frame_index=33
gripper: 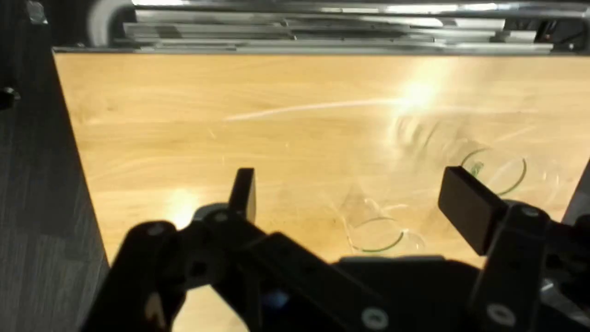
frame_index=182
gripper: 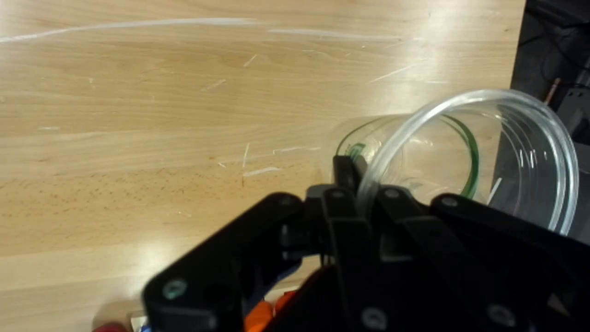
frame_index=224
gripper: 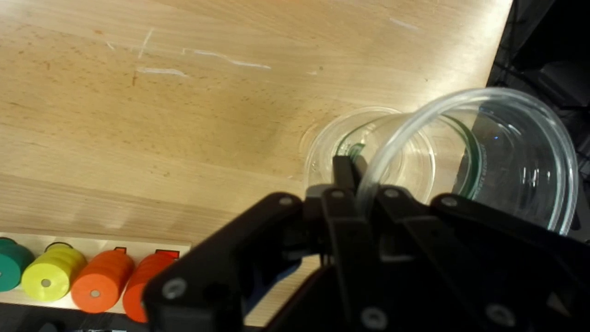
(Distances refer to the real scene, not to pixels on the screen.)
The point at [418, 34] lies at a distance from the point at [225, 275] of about 0.315 metres.
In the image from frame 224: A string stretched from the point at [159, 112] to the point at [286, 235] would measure 0.229 metres.
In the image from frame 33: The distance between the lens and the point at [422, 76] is 0.413 metres.
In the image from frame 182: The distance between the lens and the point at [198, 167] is 0.370 metres.
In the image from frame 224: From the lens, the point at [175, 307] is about 0.078 metres away.
